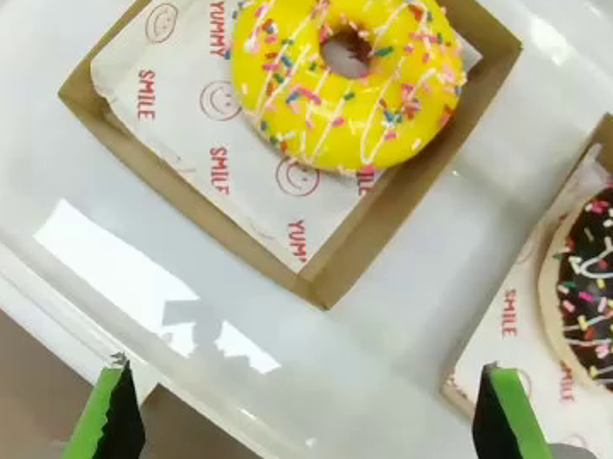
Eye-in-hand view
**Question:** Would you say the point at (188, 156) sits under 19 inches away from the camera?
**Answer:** yep

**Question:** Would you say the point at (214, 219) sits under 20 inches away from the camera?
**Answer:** yep

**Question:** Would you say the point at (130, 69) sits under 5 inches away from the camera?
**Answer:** nope

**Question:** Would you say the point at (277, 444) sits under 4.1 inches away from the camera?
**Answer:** nope

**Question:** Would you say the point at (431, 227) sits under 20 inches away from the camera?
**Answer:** yep

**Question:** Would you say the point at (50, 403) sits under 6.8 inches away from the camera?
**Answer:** nope

